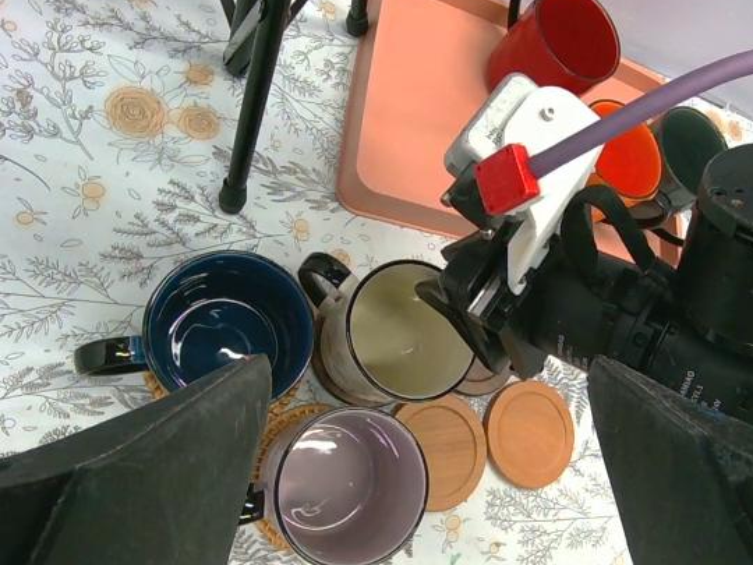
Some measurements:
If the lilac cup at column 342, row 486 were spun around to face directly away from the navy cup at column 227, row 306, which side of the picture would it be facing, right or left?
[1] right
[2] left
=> [1] right
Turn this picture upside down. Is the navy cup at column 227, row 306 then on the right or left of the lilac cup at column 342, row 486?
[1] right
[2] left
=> [1] right
